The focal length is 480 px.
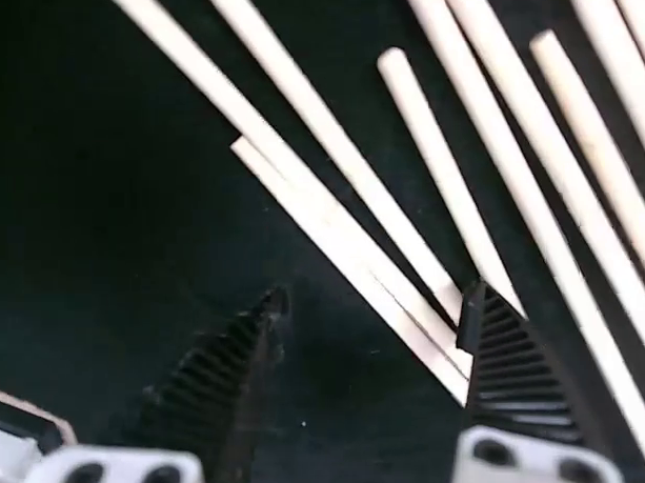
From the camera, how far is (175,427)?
0.286 ft

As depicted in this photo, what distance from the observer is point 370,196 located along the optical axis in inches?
4.69

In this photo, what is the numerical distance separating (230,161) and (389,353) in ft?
0.241

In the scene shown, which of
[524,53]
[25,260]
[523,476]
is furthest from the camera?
[25,260]

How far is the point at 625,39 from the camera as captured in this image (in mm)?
97

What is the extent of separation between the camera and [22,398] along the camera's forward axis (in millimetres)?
161

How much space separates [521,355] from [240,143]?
77 millimetres

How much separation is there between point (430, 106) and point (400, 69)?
0.45 inches

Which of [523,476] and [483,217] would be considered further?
[483,217]

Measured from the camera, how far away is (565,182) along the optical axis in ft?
0.372

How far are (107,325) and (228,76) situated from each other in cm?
8.5

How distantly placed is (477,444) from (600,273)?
0.241 feet

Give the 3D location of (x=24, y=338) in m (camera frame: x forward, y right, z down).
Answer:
(0.148, -0.092, 0.030)

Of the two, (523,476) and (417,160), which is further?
(417,160)

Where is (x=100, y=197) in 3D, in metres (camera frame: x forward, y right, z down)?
(0.123, -0.057, -0.011)

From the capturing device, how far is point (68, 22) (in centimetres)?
10.3

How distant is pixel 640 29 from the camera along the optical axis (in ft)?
0.312

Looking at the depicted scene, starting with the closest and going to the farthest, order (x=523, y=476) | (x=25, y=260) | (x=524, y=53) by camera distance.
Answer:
(x=523, y=476) < (x=524, y=53) < (x=25, y=260)

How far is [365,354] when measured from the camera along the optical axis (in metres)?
0.145

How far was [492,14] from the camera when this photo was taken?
0.097m

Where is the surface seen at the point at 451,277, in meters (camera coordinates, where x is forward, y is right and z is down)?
(0.130, 0.035, 0.010)

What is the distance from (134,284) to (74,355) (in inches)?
1.43
